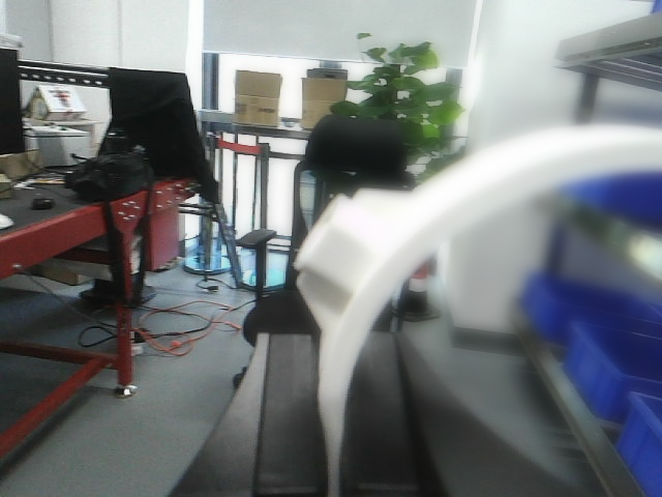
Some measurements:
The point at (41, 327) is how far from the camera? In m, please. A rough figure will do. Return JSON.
{"answer_m": 2.4}
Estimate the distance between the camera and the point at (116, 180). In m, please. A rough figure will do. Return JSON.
{"answer_m": 1.7}
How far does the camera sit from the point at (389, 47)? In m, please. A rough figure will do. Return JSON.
{"answer_m": 3.0}
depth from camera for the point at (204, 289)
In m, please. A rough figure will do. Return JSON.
{"answer_m": 2.9}
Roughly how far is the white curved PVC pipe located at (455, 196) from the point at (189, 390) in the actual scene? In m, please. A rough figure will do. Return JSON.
{"answer_m": 2.1}
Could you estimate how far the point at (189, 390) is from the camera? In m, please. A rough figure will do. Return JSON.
{"answer_m": 2.0}
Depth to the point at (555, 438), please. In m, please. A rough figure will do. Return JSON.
{"answer_m": 1.9}
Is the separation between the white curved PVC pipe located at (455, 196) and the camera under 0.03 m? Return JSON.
{"answer": false}
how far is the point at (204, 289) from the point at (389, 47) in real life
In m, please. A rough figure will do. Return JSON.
{"answer_m": 1.8}
